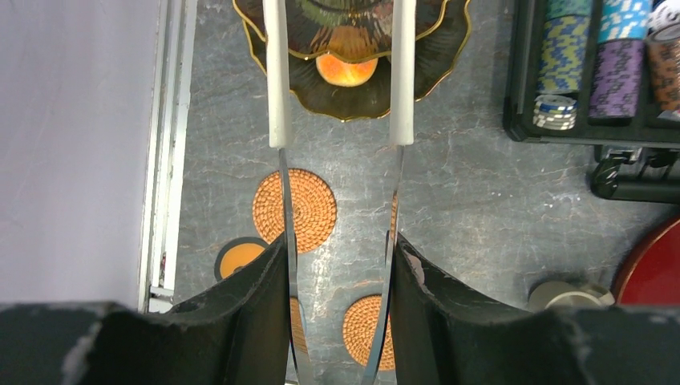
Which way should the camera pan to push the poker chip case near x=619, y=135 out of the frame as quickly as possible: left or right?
left

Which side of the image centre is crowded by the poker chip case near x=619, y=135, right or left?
right

